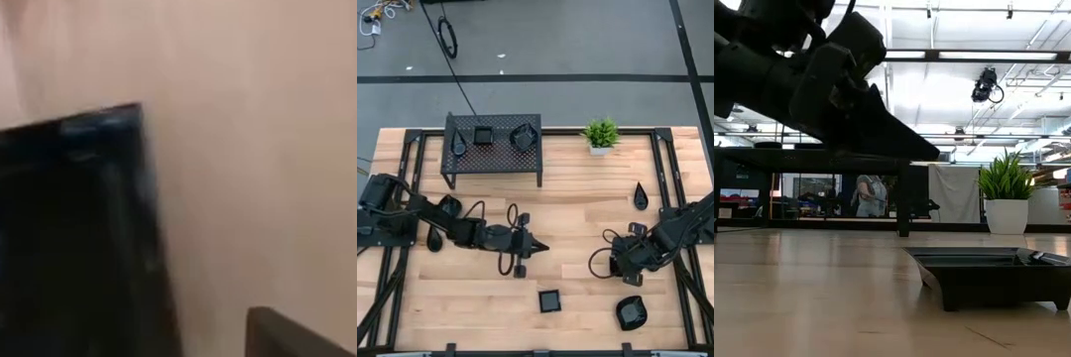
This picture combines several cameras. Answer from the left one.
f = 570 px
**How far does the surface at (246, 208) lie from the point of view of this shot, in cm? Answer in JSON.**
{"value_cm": 11.7}

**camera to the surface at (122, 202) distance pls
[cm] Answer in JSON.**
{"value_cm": 10.5}

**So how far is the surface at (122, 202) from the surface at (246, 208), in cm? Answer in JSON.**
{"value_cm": 2.7}

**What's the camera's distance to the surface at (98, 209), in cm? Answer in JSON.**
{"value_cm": 10.4}

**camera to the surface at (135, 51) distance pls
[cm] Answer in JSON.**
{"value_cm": 11.4}

